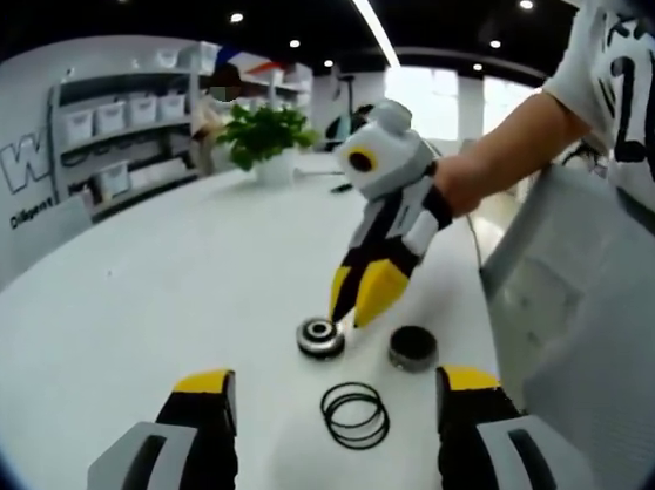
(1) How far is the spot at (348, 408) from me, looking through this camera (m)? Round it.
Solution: 0.15
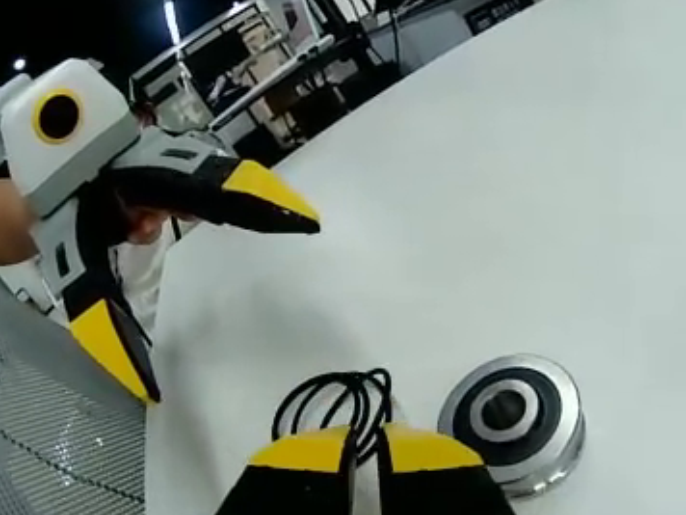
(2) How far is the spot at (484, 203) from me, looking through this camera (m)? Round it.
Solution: 0.22
